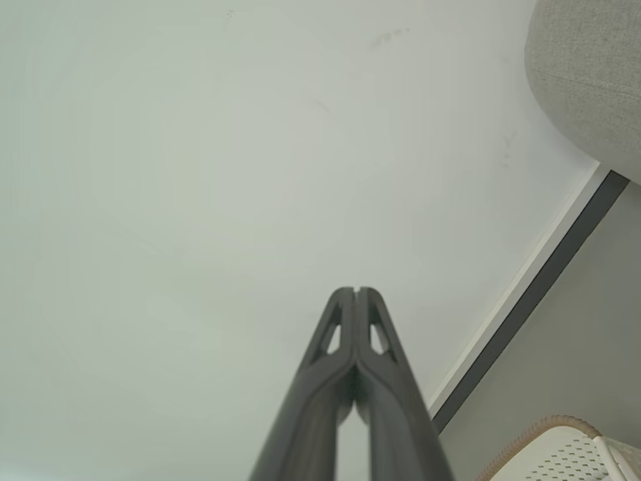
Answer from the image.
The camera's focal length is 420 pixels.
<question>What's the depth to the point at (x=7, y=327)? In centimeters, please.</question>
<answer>70.9 centimeters</answer>
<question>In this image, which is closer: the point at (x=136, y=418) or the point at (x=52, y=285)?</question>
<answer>the point at (x=52, y=285)</answer>
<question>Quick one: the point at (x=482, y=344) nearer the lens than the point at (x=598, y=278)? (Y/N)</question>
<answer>N</answer>
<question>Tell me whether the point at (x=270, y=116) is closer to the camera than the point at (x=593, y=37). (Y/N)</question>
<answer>N</answer>
